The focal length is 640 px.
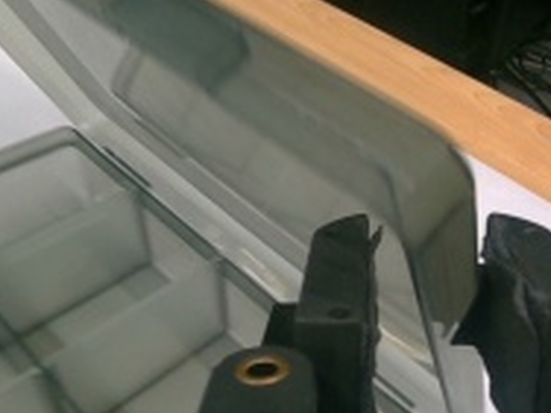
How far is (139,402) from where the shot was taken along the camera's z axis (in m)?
0.227

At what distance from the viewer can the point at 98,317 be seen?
0.255 m

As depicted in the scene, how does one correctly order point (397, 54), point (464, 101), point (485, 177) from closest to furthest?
point (485, 177), point (464, 101), point (397, 54)

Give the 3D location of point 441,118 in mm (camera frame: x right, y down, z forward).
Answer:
(105, -56, 393)

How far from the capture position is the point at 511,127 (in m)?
0.389

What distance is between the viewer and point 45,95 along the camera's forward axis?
36.3 centimetres

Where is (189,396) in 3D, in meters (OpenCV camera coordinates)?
(-0.029, 0.067, 0.229)

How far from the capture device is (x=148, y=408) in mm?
225

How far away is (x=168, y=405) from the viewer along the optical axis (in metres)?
0.226

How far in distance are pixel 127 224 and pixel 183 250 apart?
0.083ft

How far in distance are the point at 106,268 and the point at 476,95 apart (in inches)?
10.67

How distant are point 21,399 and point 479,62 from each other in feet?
5.045

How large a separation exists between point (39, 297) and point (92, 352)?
5.1cm

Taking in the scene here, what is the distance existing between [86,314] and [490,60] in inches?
57.94

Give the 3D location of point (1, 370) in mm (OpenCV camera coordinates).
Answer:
(-94, 58, 237)

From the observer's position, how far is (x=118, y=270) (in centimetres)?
26.4

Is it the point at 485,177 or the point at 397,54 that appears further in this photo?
the point at 397,54

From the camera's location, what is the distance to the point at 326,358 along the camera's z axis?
71 millimetres

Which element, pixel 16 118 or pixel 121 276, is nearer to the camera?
pixel 121 276

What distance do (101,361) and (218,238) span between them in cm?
5.5

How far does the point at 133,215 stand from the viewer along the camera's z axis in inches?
9.92

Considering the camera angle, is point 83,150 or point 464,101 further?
point 464,101

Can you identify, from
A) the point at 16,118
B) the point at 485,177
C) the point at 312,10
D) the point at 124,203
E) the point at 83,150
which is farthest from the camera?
the point at 312,10
